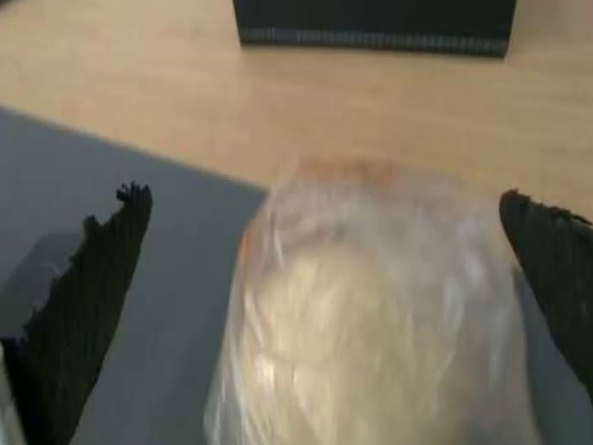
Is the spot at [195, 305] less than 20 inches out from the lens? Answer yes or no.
yes
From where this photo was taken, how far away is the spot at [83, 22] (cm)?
41.7
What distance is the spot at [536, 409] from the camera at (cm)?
15.7
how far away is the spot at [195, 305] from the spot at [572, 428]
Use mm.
157
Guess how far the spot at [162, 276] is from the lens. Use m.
0.214
